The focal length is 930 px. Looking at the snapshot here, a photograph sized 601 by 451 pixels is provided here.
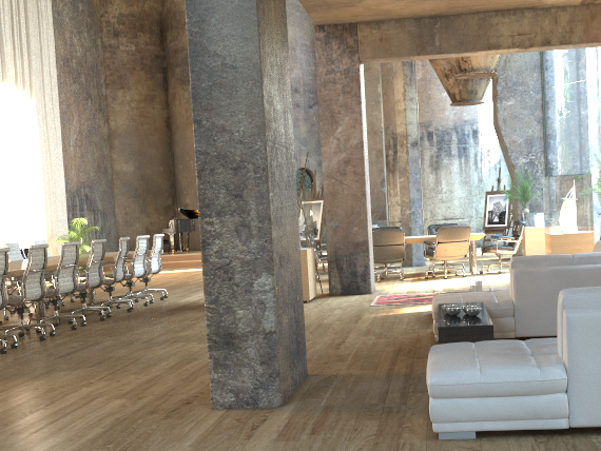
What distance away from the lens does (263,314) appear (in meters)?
5.66

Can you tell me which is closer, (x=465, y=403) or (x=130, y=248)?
(x=465, y=403)

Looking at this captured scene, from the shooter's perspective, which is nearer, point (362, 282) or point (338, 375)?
point (338, 375)

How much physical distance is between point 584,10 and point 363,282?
486 cm

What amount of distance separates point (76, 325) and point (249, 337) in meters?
6.22

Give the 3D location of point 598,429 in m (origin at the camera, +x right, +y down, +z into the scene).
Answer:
(1.51, 1.04, 4.59)

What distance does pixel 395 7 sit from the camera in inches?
489

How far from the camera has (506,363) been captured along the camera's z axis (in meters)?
4.61

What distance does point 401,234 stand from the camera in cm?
1530

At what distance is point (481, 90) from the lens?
22.0 meters

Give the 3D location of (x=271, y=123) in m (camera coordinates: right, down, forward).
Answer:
(-0.18, -0.63, 5.87)

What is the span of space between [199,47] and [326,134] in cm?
769

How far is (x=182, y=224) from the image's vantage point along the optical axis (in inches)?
1016

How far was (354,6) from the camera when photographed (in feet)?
40.2

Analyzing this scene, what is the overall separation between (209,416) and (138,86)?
2393 cm

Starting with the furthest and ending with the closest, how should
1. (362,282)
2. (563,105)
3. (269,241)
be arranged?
(563,105)
(362,282)
(269,241)

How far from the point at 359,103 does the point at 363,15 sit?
123 cm

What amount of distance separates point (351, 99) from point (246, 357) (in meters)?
8.08

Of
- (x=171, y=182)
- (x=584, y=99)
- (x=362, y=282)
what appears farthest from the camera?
(x=171, y=182)

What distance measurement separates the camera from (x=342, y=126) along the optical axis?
1329cm

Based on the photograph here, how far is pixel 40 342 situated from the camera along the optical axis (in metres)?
9.77

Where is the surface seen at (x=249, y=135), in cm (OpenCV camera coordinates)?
(-31, -54, 566)

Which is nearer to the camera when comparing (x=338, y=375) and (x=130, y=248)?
(x=338, y=375)
